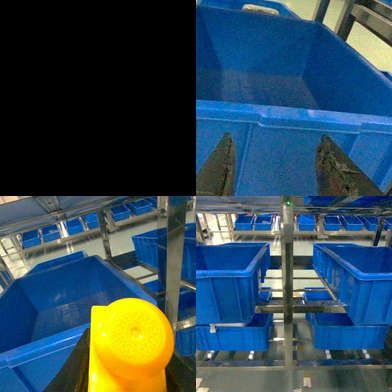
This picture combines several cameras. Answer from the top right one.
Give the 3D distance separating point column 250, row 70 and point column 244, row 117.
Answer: 50.3 cm.
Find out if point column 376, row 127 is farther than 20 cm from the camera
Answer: Yes.
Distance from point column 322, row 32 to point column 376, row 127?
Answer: 43.9 cm.
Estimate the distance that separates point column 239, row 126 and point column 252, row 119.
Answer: 1.9 cm.
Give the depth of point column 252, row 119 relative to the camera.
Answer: 30.8 cm.
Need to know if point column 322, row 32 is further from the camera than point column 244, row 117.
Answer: Yes.
